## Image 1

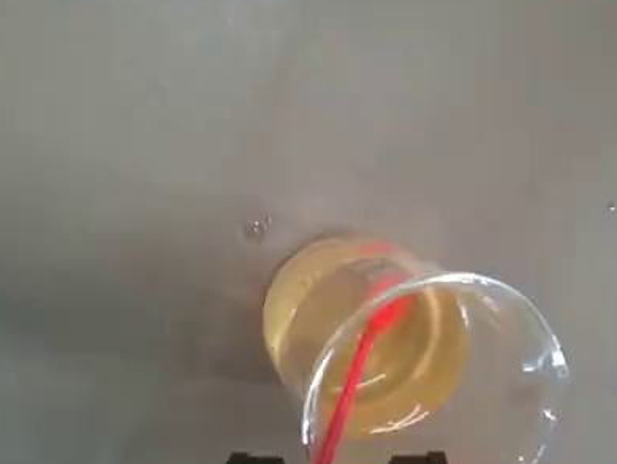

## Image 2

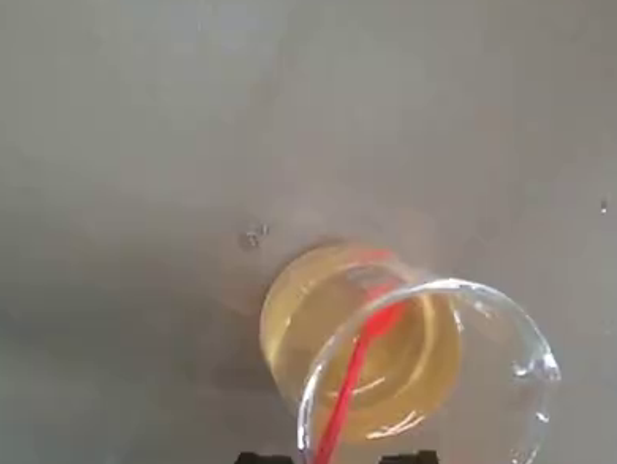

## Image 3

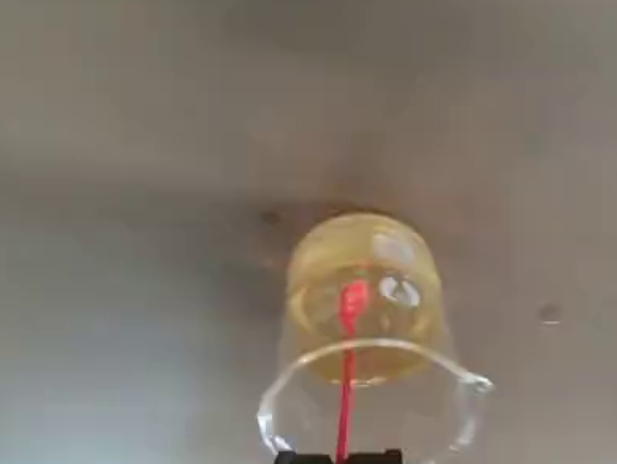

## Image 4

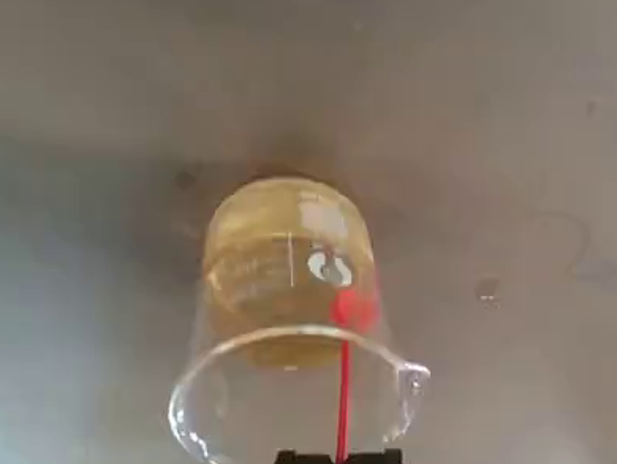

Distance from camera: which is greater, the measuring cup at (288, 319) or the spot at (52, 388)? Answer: the spot at (52, 388)
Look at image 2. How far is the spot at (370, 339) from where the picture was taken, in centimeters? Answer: roughly 23.3 cm
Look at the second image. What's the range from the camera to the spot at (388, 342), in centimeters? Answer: roughly 24.5 cm
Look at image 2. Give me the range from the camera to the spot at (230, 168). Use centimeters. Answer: roughly 24.0 cm
